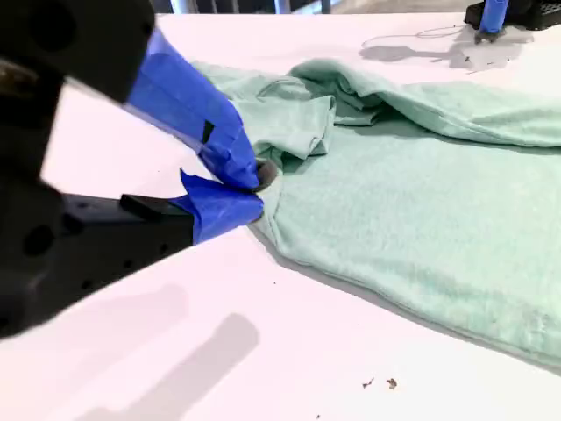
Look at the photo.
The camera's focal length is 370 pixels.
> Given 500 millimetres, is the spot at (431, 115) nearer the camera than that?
yes
